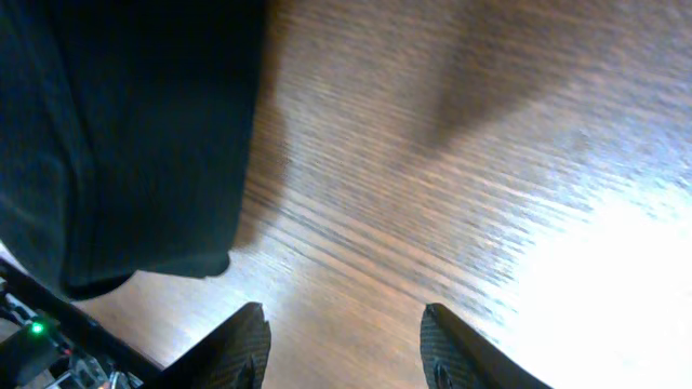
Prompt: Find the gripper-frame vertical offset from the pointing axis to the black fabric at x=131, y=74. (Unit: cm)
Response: up: 6.1

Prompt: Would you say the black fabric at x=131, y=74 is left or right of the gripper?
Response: left

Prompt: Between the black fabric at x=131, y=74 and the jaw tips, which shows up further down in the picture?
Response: the jaw tips

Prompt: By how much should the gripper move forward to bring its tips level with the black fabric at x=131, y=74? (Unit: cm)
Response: 3.6

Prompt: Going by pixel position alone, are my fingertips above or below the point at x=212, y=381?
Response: above

